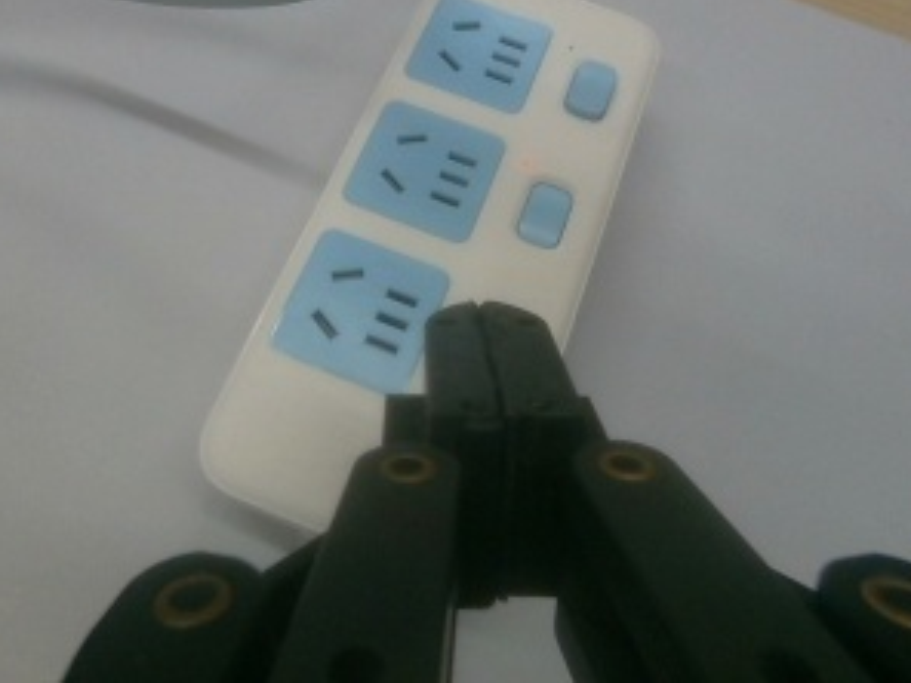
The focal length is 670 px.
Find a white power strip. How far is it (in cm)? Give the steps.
Position in the image: (460, 213)
Opposite edges: (320, 201), (570, 326)
Span in pixels = sqrt((570 - 320)^2 + (326 - 201)^2) = 280 px
Physical span ≈ 7.0 cm
Distance from the camera = focal length * physical span / span in pixels = 670 * 7.0 / 280 = 16.8 cm
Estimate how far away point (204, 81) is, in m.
0.214
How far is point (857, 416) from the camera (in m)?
0.191
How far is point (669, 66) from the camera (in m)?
0.228
